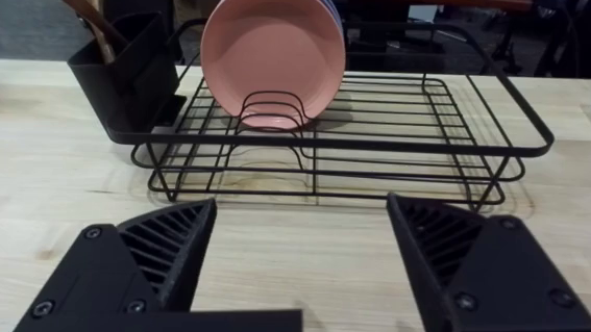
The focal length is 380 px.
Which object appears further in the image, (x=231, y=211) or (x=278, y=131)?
(x=278, y=131)

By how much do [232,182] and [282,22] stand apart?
0.20 m

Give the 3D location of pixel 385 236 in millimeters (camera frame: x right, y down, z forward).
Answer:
(87, 69, 370)

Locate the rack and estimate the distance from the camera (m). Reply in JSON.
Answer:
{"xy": [416, 131], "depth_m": 0.505}

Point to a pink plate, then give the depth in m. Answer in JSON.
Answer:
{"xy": [274, 53], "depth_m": 0.480}

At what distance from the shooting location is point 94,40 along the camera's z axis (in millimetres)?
422

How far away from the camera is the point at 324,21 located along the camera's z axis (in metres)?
0.45

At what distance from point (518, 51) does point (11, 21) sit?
414.1cm

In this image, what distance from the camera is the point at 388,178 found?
0.43 m

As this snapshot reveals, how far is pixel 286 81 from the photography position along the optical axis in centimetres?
49.2

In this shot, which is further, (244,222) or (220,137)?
(244,222)

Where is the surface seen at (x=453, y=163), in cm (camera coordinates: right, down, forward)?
(18.8, -0.3, 45.2)

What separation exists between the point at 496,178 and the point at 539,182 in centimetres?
11.8

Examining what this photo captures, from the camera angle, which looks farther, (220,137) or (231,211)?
(231,211)

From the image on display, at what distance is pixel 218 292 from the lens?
12.72 inches

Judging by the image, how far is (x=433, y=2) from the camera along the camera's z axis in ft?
4.28

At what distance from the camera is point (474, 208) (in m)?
0.40

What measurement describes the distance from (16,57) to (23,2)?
1.45m

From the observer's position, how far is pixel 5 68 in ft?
2.15
